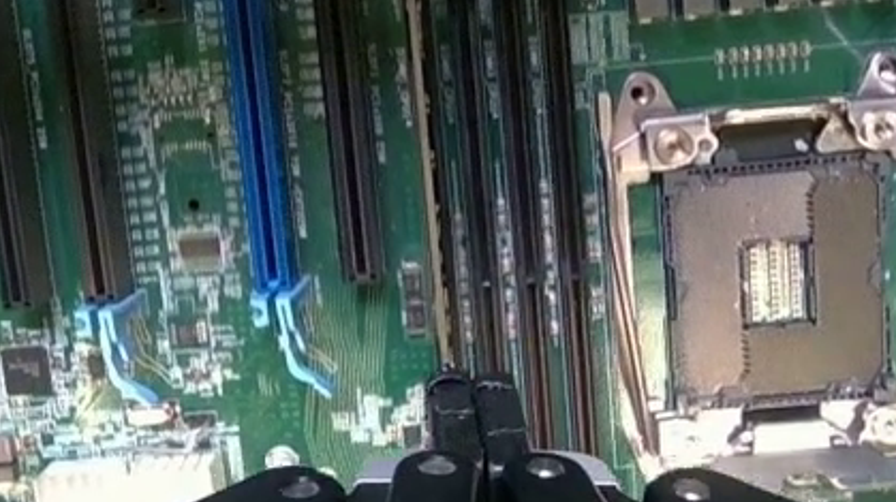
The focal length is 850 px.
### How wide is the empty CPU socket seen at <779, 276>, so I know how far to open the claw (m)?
0.048 meters

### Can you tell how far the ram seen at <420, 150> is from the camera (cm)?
19.5 centimeters

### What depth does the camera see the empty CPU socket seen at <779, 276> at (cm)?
19.5 centimeters

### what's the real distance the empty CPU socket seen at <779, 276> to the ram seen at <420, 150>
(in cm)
8.8 centimeters

